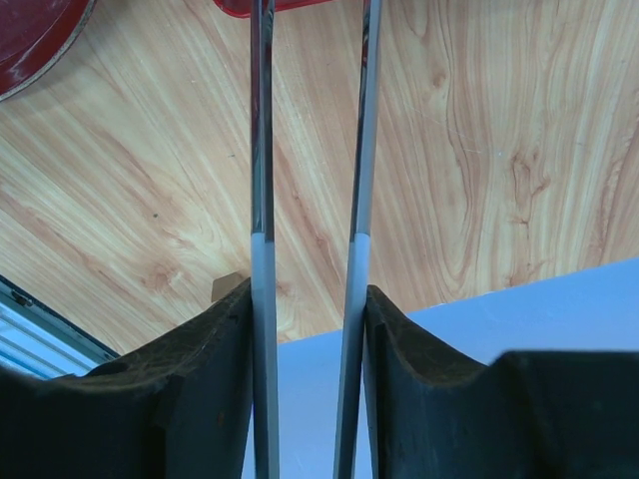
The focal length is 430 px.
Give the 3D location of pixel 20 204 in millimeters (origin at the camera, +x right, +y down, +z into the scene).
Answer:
(-210, -25, 303)

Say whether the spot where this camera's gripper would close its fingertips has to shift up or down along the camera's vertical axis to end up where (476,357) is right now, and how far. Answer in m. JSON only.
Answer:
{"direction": "down", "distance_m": 0.110}

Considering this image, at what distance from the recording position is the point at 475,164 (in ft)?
1.02

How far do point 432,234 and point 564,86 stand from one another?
147 millimetres

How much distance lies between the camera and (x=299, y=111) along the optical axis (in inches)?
10.55

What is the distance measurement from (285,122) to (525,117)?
0.532 feet

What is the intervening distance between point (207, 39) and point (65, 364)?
0.41 meters

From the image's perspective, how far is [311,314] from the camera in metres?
0.45

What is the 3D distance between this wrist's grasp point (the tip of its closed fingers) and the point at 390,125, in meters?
0.17

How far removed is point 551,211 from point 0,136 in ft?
1.33

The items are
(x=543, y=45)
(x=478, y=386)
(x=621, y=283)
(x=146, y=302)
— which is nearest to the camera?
(x=478, y=386)

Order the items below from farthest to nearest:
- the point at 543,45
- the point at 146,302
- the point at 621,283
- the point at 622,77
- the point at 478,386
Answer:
the point at 621,283, the point at 146,302, the point at 622,77, the point at 543,45, the point at 478,386

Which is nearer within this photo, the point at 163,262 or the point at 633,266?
the point at 163,262

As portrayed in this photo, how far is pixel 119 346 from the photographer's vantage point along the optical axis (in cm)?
45.6

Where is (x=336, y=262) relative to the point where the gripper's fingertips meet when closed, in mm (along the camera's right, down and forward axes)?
(19, 4, 235)

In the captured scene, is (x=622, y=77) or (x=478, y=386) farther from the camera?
(x=622, y=77)

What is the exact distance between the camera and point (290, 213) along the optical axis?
0.33m

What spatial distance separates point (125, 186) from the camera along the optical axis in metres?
0.30

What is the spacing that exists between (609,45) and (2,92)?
342 millimetres

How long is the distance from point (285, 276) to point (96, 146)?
0.19 m

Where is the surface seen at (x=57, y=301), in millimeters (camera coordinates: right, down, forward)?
(-237, 56, 389)

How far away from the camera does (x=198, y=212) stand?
32.3cm

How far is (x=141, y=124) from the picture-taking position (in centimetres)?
26.5

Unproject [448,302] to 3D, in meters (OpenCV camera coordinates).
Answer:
(0.137, 0.067, 0.451)

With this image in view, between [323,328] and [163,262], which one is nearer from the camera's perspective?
[163,262]

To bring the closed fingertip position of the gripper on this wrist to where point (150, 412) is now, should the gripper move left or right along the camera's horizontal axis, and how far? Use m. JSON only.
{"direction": "left", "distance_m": 0.019}

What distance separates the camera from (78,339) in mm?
445
